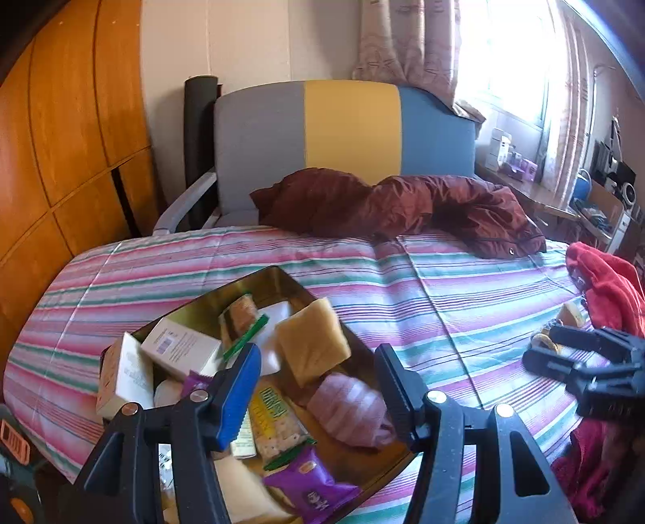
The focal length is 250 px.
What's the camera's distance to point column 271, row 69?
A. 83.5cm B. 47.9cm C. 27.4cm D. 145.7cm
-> A
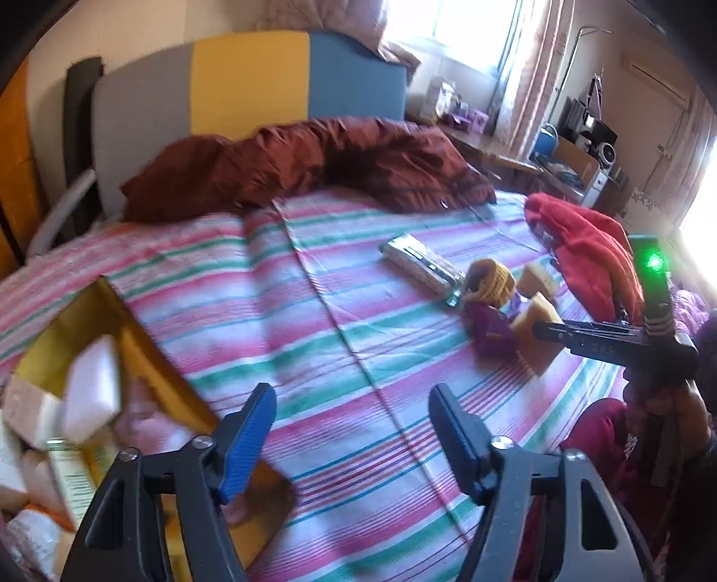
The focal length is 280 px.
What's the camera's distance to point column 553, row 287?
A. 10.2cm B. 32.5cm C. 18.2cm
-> B
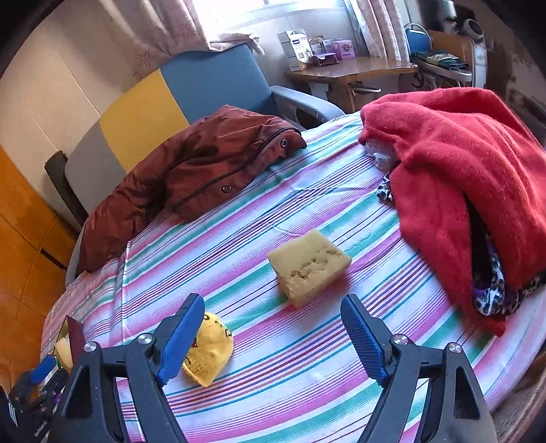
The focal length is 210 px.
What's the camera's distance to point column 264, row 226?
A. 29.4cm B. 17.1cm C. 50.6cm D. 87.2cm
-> A
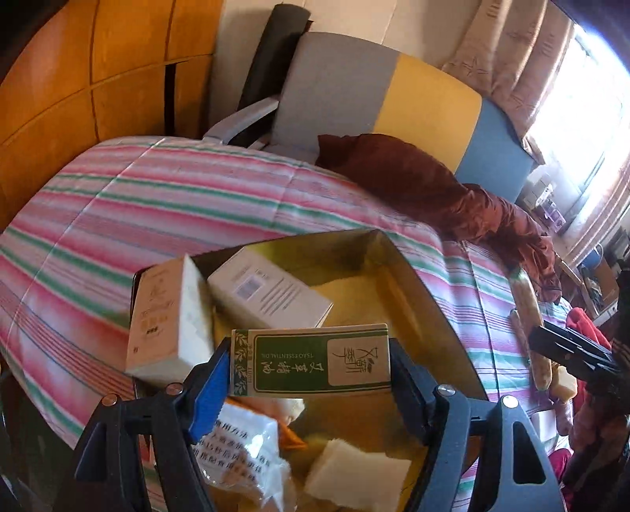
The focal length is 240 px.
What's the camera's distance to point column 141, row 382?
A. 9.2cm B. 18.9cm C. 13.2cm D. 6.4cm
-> C
